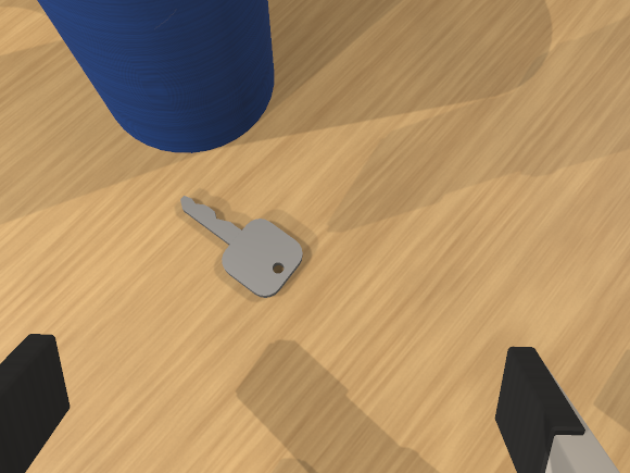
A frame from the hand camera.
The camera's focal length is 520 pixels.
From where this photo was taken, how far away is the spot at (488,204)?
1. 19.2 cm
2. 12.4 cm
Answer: 1
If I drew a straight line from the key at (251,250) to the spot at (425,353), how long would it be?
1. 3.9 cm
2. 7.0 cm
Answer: 2
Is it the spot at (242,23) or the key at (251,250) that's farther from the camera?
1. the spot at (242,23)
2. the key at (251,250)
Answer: 2
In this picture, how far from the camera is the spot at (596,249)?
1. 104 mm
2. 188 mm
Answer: 2
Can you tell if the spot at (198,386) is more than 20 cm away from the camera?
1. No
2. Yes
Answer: 1
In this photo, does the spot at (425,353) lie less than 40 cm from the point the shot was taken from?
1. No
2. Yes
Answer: 2
